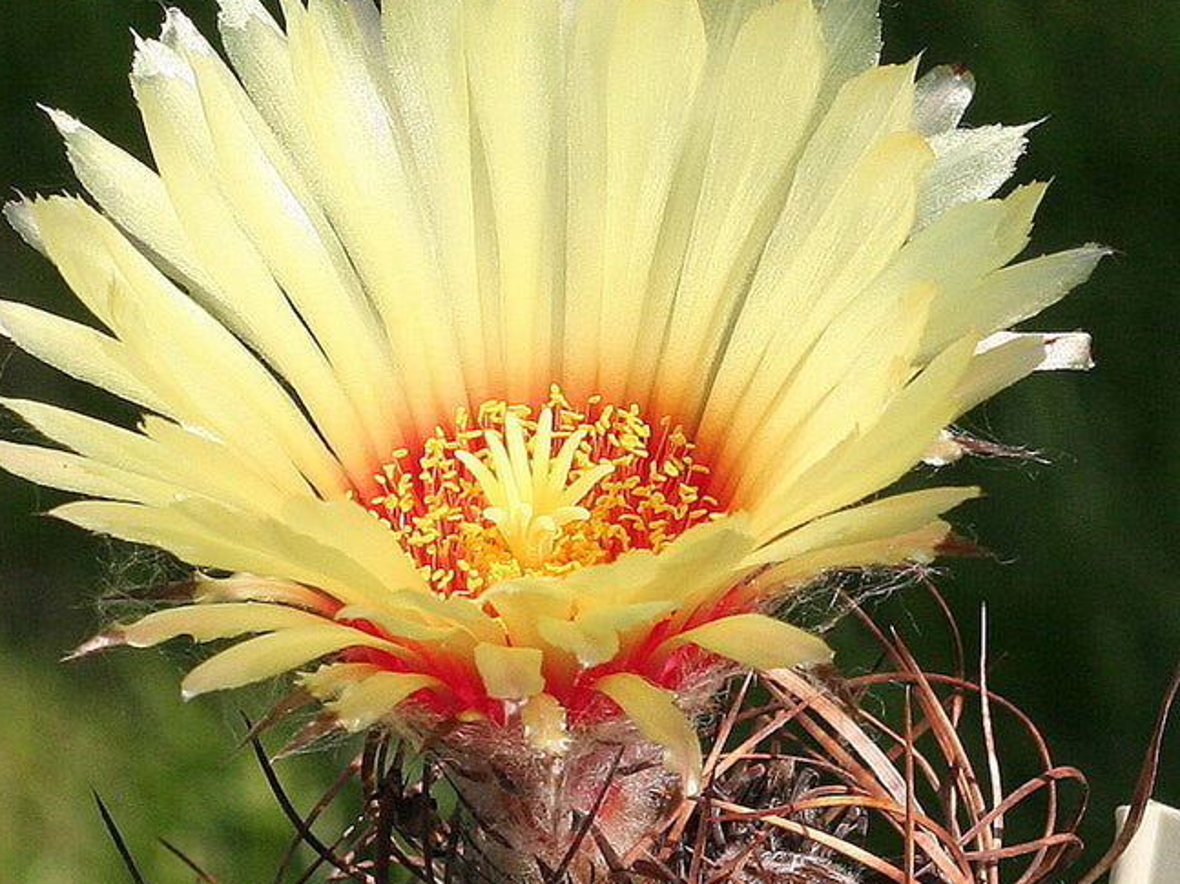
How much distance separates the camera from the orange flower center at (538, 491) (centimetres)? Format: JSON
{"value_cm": 22.5}
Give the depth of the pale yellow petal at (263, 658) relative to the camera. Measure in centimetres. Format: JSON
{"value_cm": 18.9}
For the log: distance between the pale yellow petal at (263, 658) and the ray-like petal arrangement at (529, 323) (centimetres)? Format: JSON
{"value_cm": 4.6}
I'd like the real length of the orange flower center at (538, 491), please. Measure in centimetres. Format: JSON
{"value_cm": 2.4}
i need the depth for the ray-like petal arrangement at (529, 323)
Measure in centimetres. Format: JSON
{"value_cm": 22.8}
